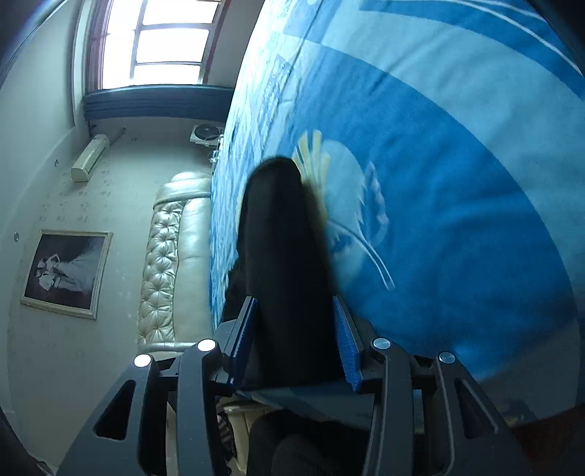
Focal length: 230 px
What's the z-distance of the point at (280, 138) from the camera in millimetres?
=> 228
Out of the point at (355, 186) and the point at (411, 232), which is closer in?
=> point at (411, 232)
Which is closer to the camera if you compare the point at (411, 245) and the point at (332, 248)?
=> point at (411, 245)
